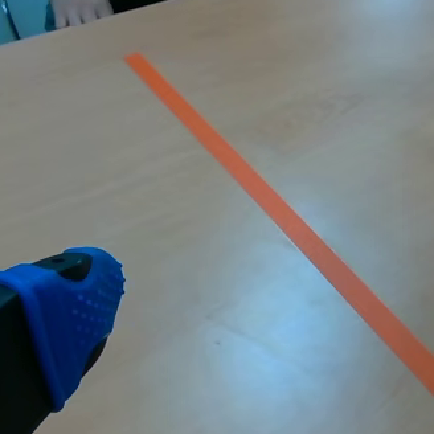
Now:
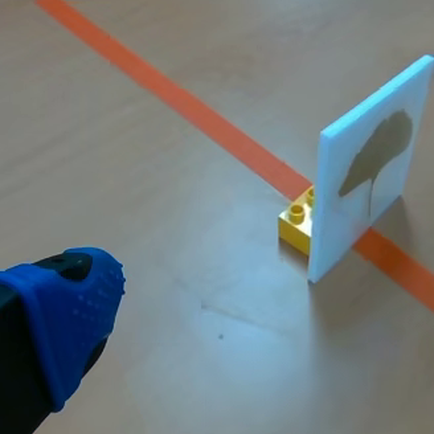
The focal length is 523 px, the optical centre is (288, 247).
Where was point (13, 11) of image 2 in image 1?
[106, 65]
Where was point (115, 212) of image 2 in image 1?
[157, 236]
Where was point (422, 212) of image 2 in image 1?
[404, 270]
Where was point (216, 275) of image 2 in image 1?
[225, 297]
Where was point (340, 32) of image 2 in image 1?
[367, 112]
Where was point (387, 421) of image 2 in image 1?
[337, 431]
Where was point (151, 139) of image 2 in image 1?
[195, 182]
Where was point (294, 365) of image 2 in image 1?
[273, 376]
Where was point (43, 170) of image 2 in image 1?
[107, 195]
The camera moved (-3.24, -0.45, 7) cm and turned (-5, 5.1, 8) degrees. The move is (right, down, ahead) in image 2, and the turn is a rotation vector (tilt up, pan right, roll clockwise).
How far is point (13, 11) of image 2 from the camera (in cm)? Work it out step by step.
In image 1: (106, 65)
Lens distortion: too large to triangulate
Estimated depth ≈ 43.7 cm
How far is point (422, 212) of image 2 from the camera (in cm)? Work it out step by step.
In image 1: (404, 270)
Lens distortion: small
Corrected for the turn = (404, 270) rotated by (5, -5.1, -8) degrees = (355, 212)
Parallax in x = 355 − 422 = -67 px
Pixels from centre = 355 − 288 = 67 px
Depth = (focal length × move right − pixels from centre × move ahead) ÷ parallax = (523 × (-3.24) − 67 × 7) ÷ (-67) = (-1694.52 − 469) ÷ (-67) = -2163.52 ÷ (-67) = 32.3 cm
